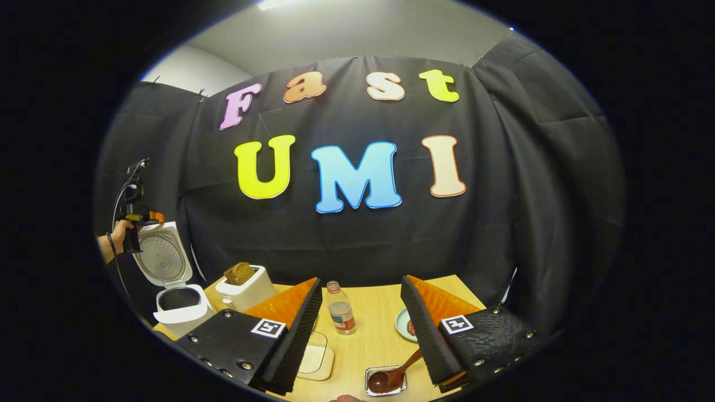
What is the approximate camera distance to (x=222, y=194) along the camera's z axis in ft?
2.309

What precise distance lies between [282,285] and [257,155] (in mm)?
676

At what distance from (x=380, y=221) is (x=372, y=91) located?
27.54 inches

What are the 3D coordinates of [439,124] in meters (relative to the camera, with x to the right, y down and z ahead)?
(0.374, -0.427, 0.698)

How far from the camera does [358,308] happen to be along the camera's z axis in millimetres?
513

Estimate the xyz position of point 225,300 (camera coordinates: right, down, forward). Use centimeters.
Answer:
(-40.9, 33.4, 35.4)

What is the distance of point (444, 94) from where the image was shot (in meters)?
0.701

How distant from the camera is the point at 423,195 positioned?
2.321 feet

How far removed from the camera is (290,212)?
0.721 m

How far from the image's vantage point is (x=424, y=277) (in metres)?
0.712

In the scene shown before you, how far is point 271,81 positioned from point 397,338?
1391mm

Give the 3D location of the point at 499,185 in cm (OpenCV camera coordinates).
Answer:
(66.2, -10.3, 65.3)

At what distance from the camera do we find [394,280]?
2.360 ft

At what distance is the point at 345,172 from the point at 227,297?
0.676m

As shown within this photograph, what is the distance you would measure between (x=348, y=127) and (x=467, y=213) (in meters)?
0.676

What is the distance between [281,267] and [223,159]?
27.02 inches

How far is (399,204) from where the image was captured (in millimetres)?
712

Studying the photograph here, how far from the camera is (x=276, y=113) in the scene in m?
0.699
